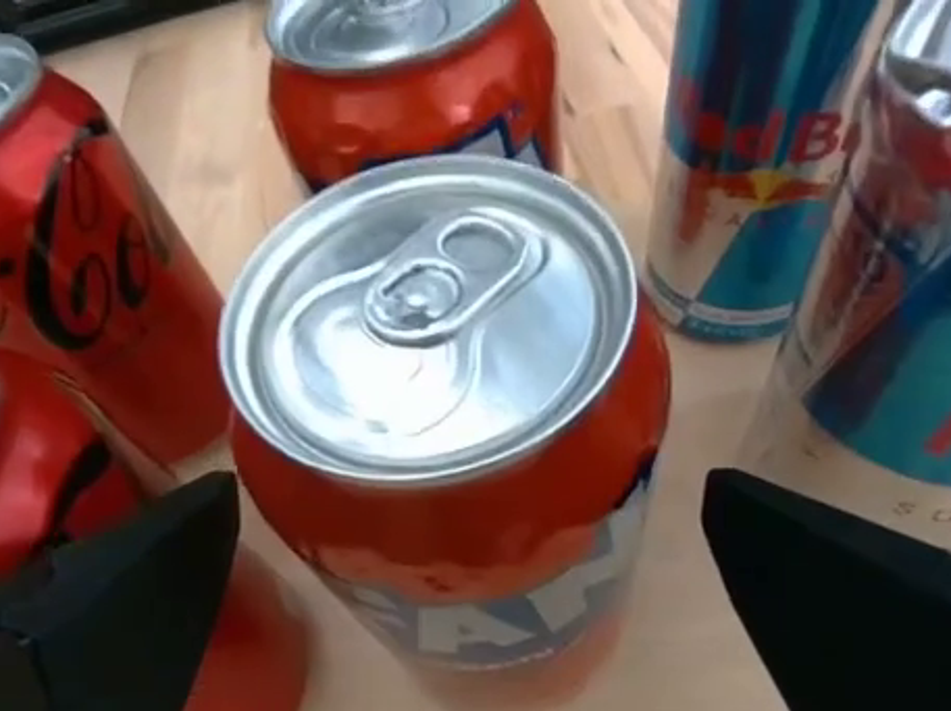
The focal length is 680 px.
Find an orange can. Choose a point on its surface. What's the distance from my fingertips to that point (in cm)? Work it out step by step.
Where the fingertips would meet: pixel (478, 495), depth ≈ 10.9 cm
Orange can: pixel (442, 418), depth ≈ 8.2 cm
Forward = object depth - fingertip depth = 8.2 - 10.9 = -2.7 cm
Right of the fingertips ≈ -0.7 cm
Down from the fingertips ≈ -1.4 cm
Straight-line distance = sqrt(forward^2 + right^2 + down^2) = sqrt((-2.7)^2 + (-0.7)^2 + (-1.4)^2) = 3.1 cm
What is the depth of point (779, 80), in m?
0.143
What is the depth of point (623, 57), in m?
0.394
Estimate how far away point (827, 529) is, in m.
0.081
